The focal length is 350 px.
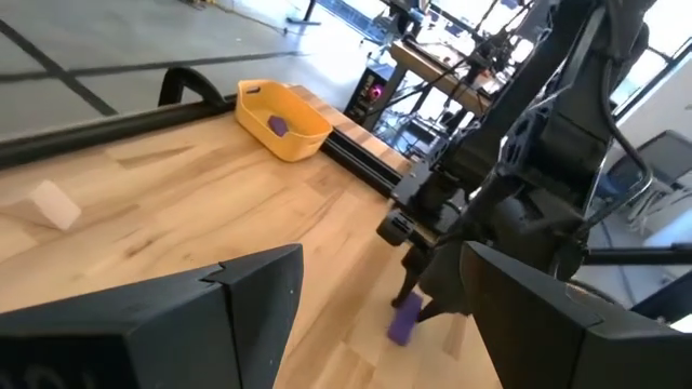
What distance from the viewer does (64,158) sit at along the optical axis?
0.375 metres

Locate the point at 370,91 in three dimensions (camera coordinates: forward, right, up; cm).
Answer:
(256.7, 15.3, 78.3)

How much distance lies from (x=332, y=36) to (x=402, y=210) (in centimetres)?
436.8

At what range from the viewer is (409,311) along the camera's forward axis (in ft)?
1.365

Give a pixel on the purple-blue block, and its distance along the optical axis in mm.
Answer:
[406,320], 410 mm

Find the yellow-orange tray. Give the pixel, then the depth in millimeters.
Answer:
[283, 121], 618 millimeters

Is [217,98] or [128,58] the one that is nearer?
[217,98]

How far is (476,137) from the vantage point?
0.514 metres

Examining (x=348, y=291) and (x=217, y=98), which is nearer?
(x=348, y=291)

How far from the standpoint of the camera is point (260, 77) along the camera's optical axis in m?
2.723

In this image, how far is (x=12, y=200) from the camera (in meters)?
0.316

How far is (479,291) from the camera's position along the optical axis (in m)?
0.092

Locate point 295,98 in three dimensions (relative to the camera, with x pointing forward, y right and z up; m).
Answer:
(0.622, -0.095, 0.176)

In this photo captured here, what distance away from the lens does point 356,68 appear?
158.33 inches

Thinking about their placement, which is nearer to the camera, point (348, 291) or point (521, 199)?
point (521, 199)

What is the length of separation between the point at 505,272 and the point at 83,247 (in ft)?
1.194

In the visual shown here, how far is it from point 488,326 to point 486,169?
0.472 metres

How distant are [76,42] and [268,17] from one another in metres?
2.332

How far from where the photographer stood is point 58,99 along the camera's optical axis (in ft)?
5.289
